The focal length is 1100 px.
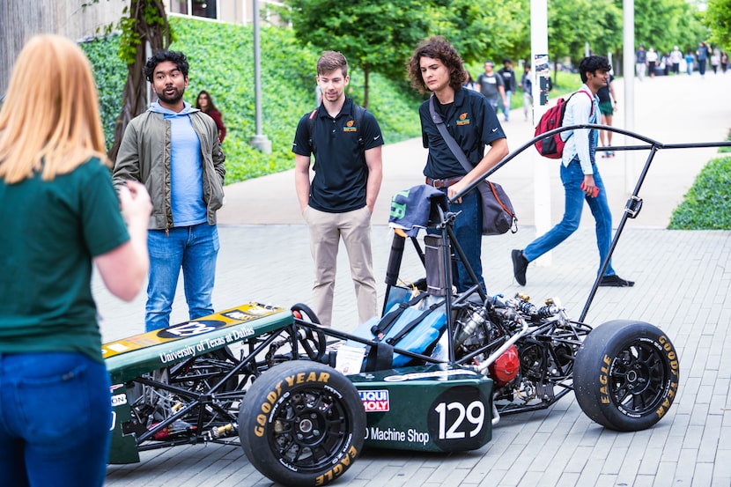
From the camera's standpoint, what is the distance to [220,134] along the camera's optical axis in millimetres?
15828

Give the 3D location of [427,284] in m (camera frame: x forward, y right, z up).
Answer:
(5.65, 0.32, -0.21)

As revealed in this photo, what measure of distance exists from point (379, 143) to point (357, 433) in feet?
8.54

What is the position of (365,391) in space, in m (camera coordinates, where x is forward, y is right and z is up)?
(4.96, 0.00, -0.67)

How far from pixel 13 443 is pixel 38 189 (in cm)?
66

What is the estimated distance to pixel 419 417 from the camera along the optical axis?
4941 mm

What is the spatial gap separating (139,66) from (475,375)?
990 centimetres

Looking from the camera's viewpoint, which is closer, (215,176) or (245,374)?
(245,374)

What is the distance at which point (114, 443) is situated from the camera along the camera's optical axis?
15.3 ft

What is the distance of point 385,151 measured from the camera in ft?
78.8

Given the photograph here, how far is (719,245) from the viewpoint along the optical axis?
11477mm

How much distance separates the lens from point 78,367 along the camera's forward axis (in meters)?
2.78

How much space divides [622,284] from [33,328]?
288 inches

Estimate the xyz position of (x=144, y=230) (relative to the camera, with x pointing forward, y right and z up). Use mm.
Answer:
(2848, -572, 34)

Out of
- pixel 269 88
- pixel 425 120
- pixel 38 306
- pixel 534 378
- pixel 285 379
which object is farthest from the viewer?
pixel 269 88

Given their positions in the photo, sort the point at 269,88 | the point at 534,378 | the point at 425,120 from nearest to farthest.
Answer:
the point at 534,378, the point at 425,120, the point at 269,88

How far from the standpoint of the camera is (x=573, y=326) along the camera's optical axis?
19.4 feet

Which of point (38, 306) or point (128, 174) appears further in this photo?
point (128, 174)

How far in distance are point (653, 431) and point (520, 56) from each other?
3823cm

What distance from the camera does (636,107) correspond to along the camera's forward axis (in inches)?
1335

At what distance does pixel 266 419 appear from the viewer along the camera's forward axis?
15.0ft

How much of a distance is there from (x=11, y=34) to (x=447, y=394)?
14.3 metres

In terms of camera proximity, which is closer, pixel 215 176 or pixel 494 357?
pixel 494 357
